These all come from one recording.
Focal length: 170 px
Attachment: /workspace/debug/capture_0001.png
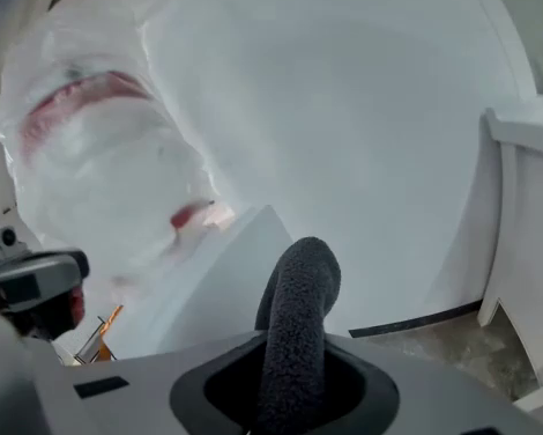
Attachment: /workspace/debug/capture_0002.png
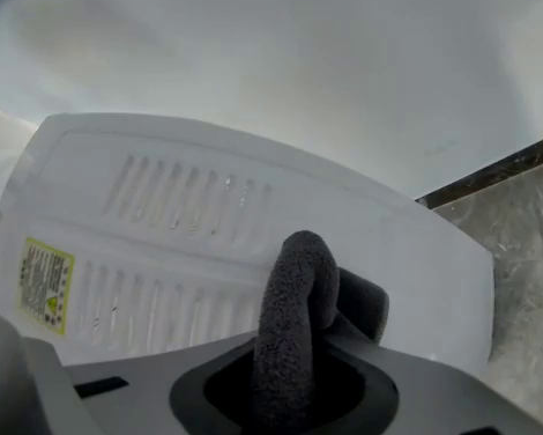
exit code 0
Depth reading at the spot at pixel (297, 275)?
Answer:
around 9 cm
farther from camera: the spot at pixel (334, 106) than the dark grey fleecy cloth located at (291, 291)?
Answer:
yes
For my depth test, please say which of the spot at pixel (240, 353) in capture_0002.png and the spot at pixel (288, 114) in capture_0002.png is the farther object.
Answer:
the spot at pixel (288, 114) in capture_0002.png
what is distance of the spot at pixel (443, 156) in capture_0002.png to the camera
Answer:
around 27 cm
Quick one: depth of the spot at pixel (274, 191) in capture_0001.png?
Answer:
around 49 cm
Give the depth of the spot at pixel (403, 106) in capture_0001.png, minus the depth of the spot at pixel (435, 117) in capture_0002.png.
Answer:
8 cm
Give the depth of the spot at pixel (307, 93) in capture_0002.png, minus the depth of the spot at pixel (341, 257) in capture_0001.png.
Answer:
-24 cm
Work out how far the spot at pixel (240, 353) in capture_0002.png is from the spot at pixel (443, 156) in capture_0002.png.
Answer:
around 47 cm
